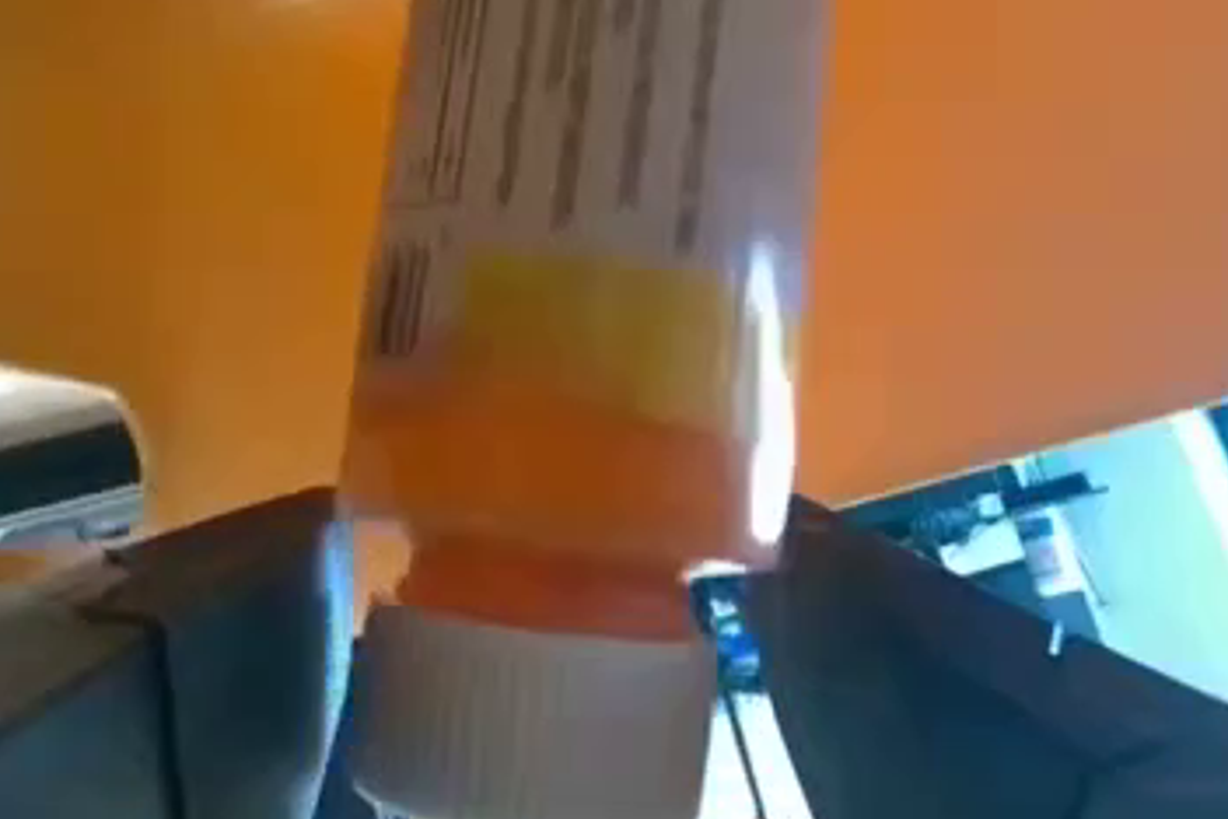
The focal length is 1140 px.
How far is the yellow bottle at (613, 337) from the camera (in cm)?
9.5
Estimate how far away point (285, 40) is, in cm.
14.6
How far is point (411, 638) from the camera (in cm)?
8.7
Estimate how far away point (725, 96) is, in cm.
9.1
